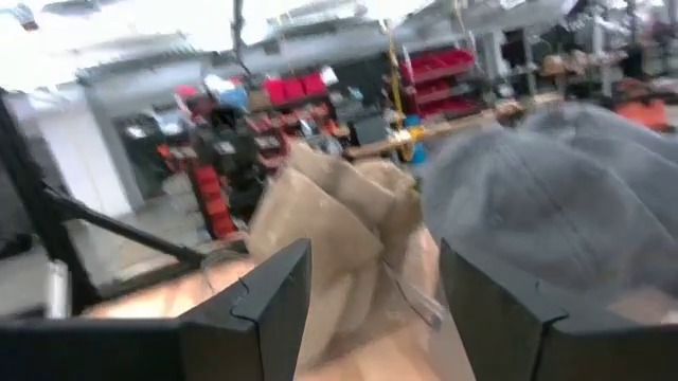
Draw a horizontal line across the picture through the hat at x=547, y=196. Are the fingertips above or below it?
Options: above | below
below
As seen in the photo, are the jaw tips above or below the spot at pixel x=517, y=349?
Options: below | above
above
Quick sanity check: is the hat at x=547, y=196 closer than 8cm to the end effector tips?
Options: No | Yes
No
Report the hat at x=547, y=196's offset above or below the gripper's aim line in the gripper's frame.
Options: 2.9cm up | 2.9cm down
2.9cm down
